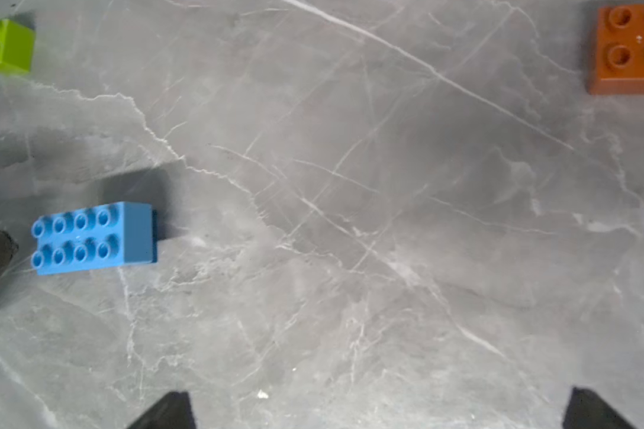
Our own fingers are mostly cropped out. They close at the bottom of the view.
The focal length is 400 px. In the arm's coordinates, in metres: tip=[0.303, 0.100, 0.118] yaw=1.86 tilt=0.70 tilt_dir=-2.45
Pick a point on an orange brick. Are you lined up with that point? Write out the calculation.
Orange brick: at (636, 46)
Going straight down, the gripper lands at: (439, 334)
Gap right in the image: about 0.089 m
Gap up in the image: about 0.119 m
Image right, in the arm's axes = (cos(yaw), sin(yaw)) = (cos(1.86), sin(1.86)) = (-0.285, 0.958)
Image up, in the arm's axes = (-sin(yaw), cos(yaw)) = (-0.958, -0.285)
Move = gap right * image right + gap up * image up = 0.089 * (-0.285, 0.958) + 0.119 * (-0.958, -0.285) = (-0.139, 0.051) m
Target = tip + move = (0.303, 0.100) + (-0.139, 0.051) = (0.164, 0.151) m
Distance to move = sqrt((-0.139)^2 + 0.051^2) = 0.148 m
Lined up (within 0.02 m)? 0.148 >= 0.02, so no
